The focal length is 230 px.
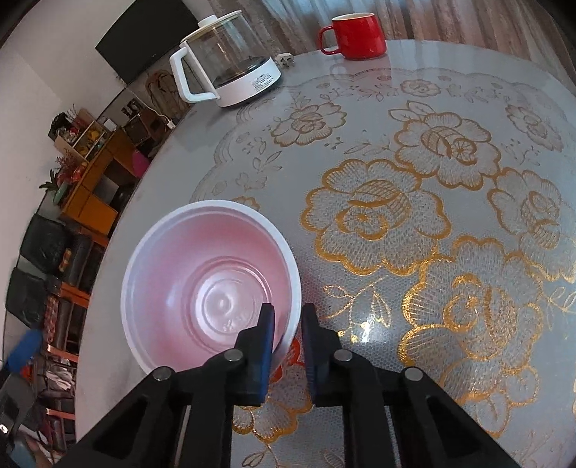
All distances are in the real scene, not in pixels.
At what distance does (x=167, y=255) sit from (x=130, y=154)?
2862mm

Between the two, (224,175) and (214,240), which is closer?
(214,240)

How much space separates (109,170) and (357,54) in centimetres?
307.7

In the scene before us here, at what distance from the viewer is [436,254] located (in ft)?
0.435

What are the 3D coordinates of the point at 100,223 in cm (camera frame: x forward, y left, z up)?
(191.6, 202.8, 15.1)

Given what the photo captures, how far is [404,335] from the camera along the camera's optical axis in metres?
0.117

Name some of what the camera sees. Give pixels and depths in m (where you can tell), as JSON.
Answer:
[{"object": "white electric kettle", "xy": [226, 69], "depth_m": 0.314}, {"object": "round table", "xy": [462, 210], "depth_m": 0.138}, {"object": "red mug", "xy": [354, 35]}]

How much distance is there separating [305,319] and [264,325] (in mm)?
19

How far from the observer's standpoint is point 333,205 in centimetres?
18.4

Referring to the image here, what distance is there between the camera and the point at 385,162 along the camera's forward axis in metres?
0.186

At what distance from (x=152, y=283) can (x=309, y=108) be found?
27.2 cm

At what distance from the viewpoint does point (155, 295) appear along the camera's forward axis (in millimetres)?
138

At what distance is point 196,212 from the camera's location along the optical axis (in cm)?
13.8

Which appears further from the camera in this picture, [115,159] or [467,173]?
[115,159]

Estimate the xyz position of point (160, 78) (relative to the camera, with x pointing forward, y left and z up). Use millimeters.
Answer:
(1464, 1096, 1374)

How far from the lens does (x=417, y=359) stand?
0.348 ft

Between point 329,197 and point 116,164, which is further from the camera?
point 116,164

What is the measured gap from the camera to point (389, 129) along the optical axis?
20.4cm
